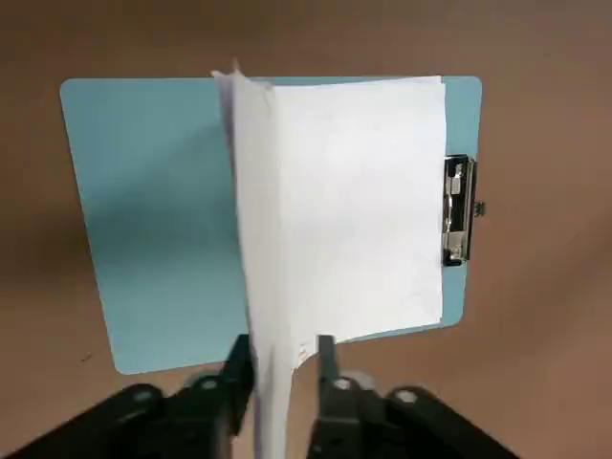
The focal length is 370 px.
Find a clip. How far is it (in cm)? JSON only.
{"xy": [458, 209], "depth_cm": 32.1}
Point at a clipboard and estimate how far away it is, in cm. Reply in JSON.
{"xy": [153, 219], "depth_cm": 27.3}
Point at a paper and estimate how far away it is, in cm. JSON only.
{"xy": [355, 209], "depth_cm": 30.4}
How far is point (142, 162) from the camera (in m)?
0.261
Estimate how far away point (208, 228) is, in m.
0.283
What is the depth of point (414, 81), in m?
0.287
